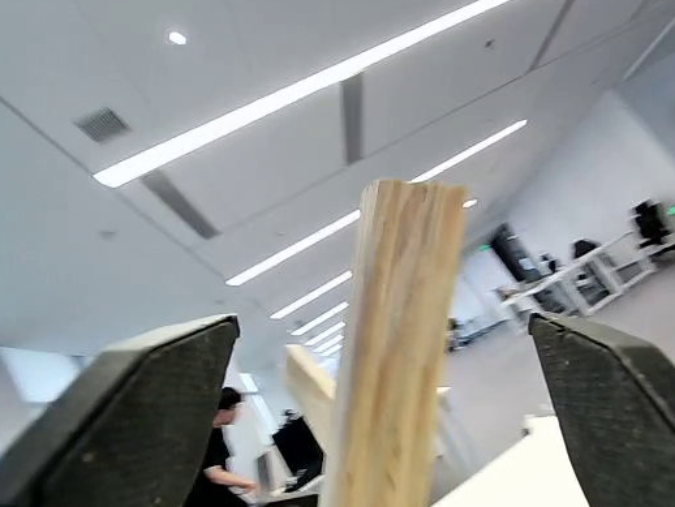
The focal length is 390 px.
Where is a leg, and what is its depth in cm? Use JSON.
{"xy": [392, 390], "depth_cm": 9.1}
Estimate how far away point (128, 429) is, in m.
0.061
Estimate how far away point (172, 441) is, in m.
0.071
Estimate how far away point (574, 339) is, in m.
0.081
